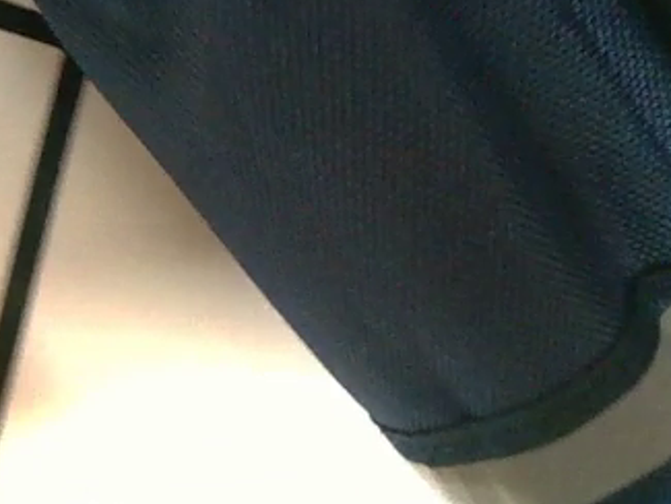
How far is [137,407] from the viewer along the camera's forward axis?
118 millimetres

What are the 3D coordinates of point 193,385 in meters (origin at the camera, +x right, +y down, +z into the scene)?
(-0.021, 0.020, 0.121)

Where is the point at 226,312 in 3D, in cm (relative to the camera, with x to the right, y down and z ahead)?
(-1.6, 0.9, 12.3)

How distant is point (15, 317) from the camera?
11.1cm

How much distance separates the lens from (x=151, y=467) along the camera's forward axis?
12.0 cm

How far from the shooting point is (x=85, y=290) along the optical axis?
11.5 centimetres

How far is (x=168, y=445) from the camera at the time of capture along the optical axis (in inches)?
4.74

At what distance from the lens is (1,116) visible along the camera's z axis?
0.358 feet

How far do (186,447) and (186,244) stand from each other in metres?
0.030

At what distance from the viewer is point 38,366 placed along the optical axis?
113mm

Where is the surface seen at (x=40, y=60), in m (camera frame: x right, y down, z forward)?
(-0.040, -0.026, 0.111)

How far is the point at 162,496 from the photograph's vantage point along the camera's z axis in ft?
0.395

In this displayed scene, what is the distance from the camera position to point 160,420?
12.0cm
